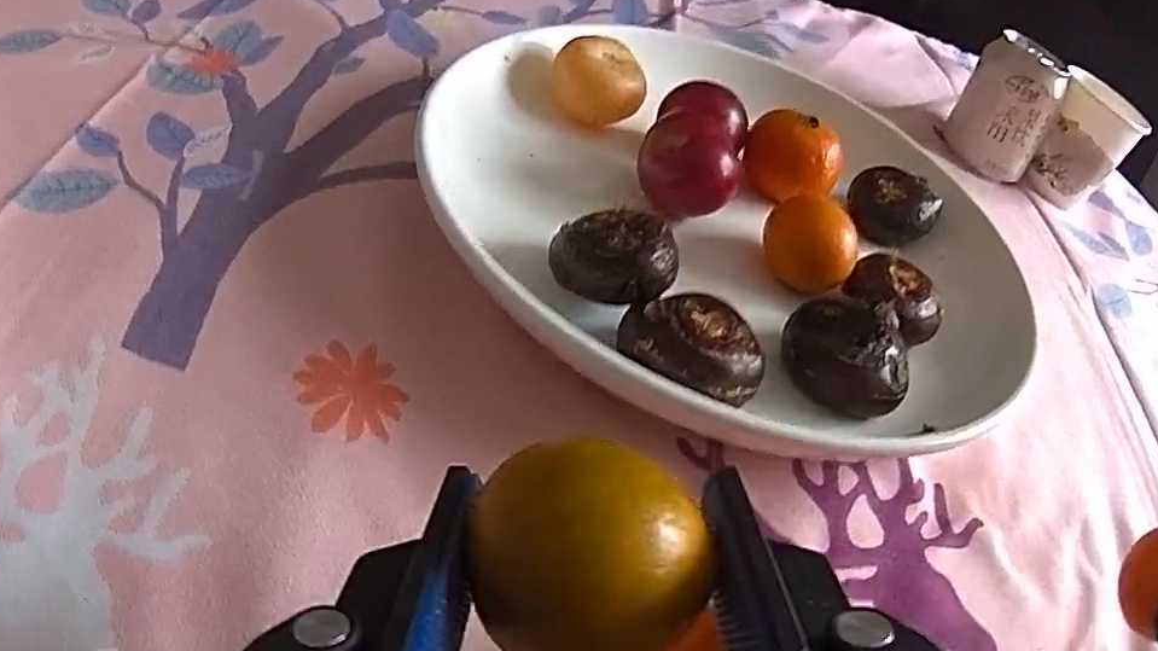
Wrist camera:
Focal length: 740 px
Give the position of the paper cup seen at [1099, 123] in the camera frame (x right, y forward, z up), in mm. (335, 393, 121)
